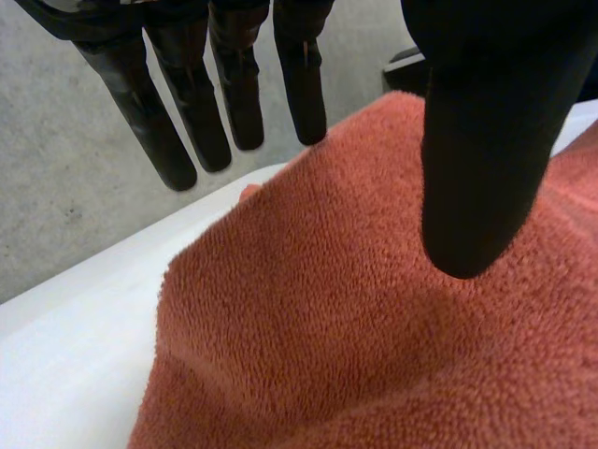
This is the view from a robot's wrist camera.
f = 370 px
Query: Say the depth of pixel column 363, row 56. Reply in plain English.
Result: 146.2 centimetres from the camera.
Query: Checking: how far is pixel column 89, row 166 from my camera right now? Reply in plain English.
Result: Around 59.1 centimetres.
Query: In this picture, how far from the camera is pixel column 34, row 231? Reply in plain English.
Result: Somewhere near 52.4 centimetres.
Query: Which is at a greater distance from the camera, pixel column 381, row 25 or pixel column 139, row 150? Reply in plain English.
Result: Pixel column 381, row 25, I'd say.
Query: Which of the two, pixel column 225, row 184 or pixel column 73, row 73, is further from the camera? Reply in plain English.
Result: pixel column 225, row 184
